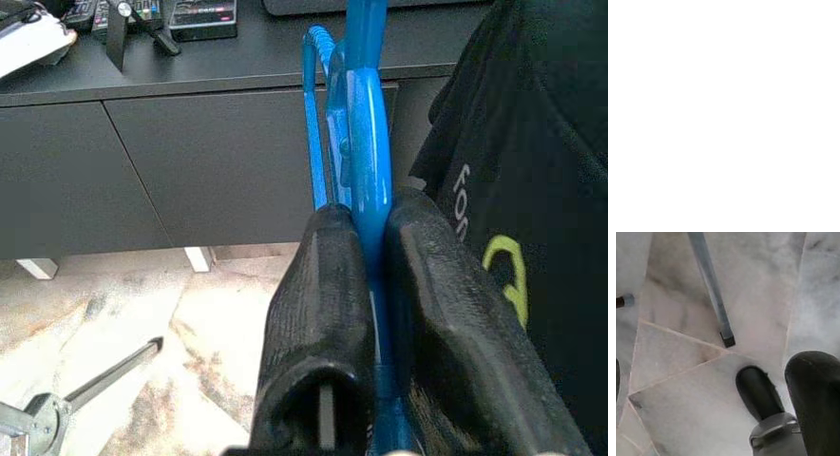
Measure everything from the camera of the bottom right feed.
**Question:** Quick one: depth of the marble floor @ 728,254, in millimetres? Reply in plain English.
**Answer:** Close to 653 mm.

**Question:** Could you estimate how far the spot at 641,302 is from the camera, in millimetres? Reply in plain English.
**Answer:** Its depth is about 646 mm.

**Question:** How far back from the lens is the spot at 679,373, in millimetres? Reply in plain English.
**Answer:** It's about 660 mm away.

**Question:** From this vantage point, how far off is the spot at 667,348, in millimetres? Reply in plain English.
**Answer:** It's about 655 mm away.

